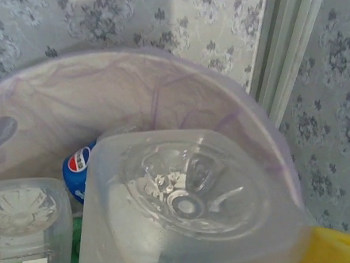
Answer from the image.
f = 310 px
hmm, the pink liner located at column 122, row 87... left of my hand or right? left
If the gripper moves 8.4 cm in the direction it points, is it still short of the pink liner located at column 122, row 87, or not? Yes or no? yes
